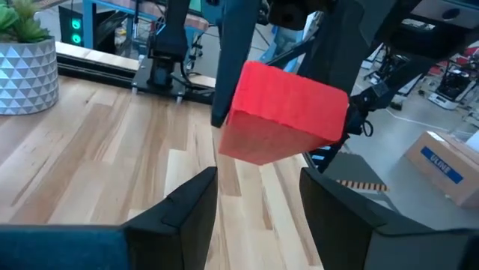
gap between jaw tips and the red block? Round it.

5cm away.

